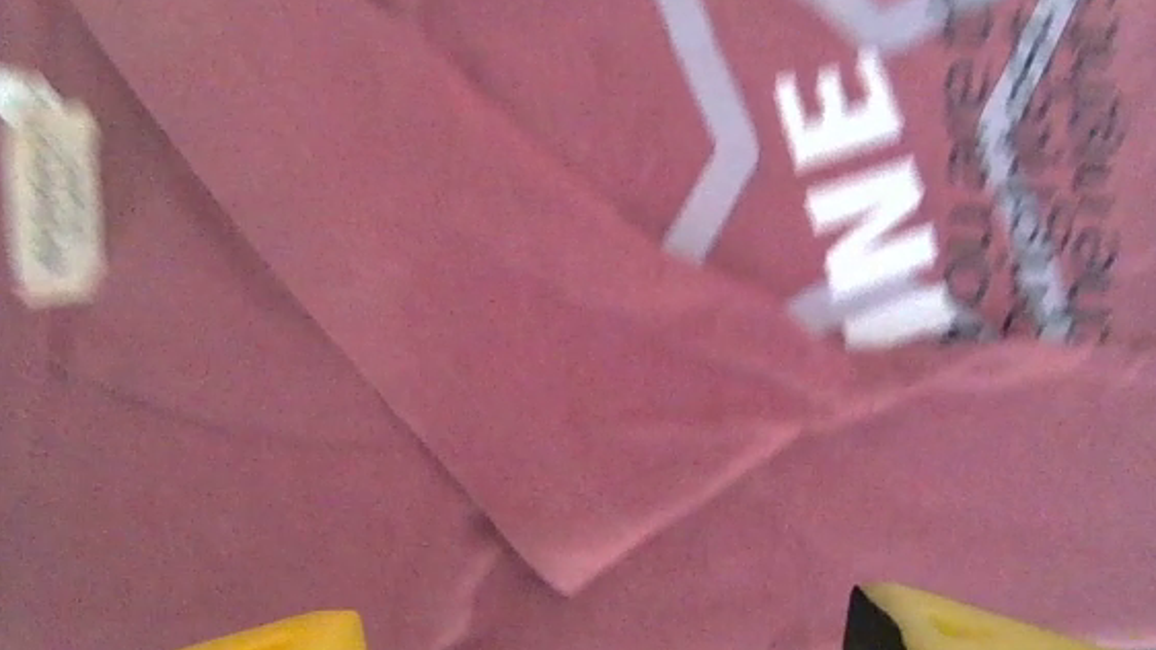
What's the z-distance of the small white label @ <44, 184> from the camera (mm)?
171 millimeters.
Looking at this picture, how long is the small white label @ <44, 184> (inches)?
2.0 inches.
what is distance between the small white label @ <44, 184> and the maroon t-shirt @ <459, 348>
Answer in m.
0.095 meters.
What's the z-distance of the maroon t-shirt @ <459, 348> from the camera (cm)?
19.2 centimeters.
